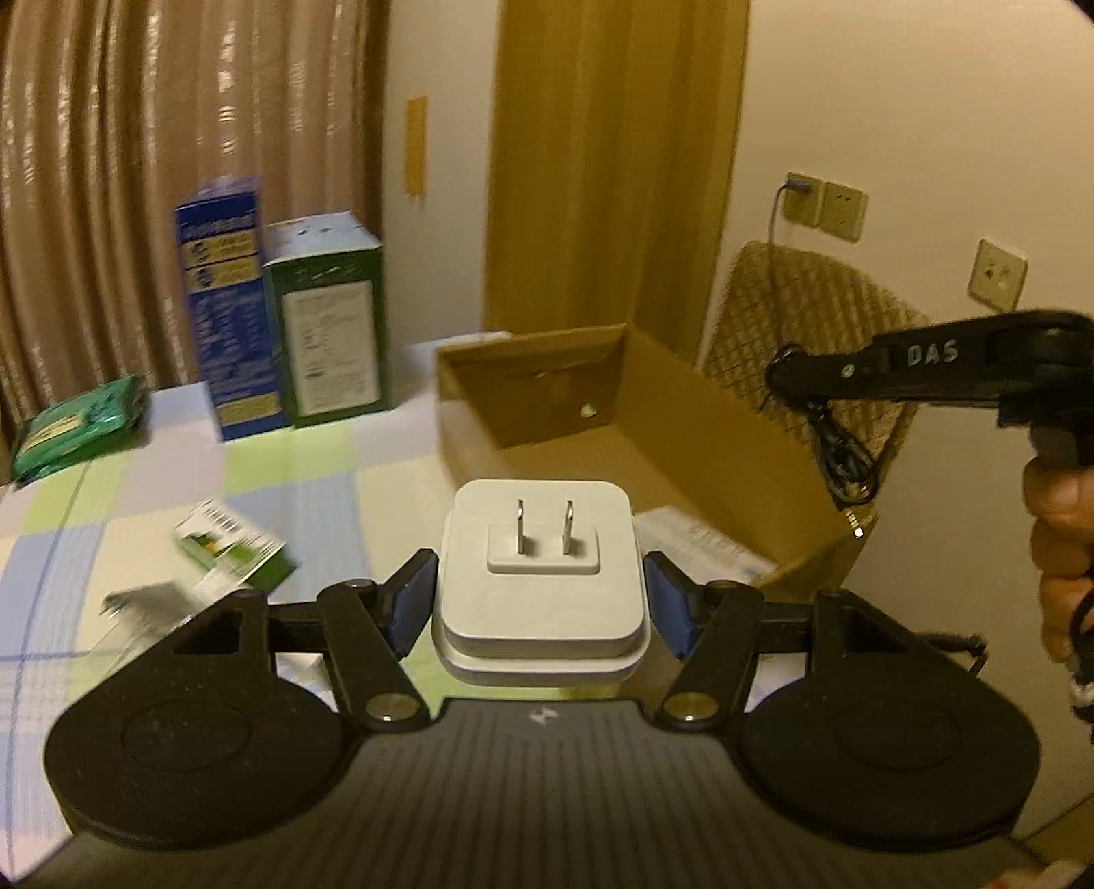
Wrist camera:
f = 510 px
For a 2.8 cm opening, is the white power adapter narrow enough? no
Next: the small green-and-white box at column 233, row 554 or the white power adapter, which is closer to the camera? the white power adapter
So how far is the blue carton at column 226, row 308 from the green carton at column 329, row 315? Answer in centimeters. ~11.6 cm
checking depth order, the blue carton at column 226, row 308 or the open cardboard box at column 616, row 438 nearer the camera? the blue carton
